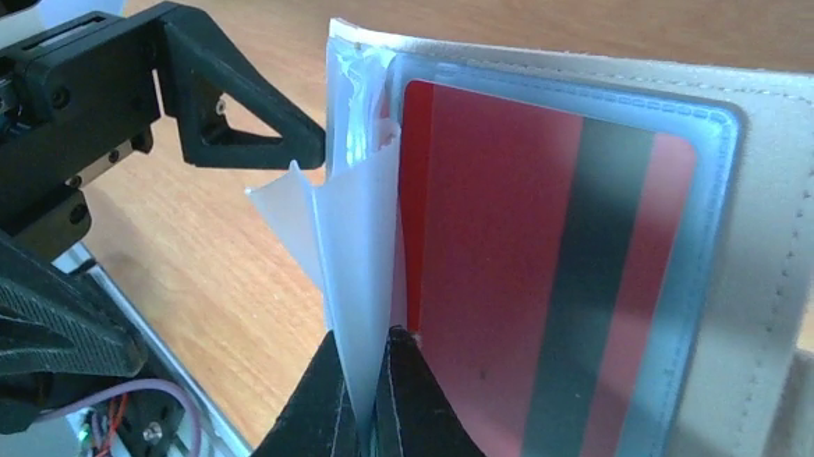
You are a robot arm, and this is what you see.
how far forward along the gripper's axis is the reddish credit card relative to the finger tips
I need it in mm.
Approx. 20 millimetres
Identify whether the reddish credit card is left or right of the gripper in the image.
Right
